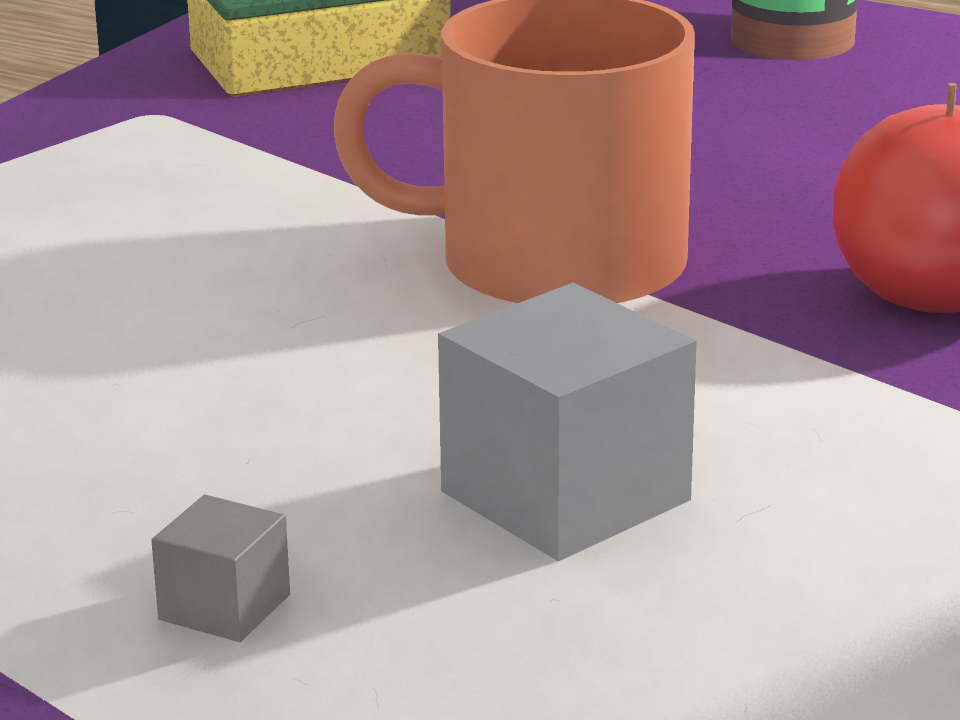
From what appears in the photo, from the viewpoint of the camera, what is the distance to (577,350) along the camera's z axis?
62.7 cm

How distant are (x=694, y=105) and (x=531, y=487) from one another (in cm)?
33.9

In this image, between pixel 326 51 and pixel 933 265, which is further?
pixel 326 51

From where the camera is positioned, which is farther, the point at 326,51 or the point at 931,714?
the point at 326,51

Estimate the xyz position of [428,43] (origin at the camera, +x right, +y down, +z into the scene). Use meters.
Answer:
(-0.021, -0.129, 0.961)

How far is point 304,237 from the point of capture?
81.7cm

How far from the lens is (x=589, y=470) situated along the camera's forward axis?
0.62 meters

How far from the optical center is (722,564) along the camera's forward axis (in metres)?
0.62

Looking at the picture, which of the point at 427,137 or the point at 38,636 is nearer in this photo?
the point at 38,636

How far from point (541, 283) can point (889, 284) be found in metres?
0.11

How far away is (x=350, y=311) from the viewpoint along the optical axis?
2.507ft

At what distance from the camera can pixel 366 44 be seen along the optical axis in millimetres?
951

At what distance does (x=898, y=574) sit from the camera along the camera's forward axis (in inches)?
24.35

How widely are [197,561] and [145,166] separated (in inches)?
12.56

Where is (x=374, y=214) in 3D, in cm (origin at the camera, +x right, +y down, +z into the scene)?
(-3.7, -5.2, 83.5)

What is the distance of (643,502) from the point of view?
641mm

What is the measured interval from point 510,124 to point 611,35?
0.08m
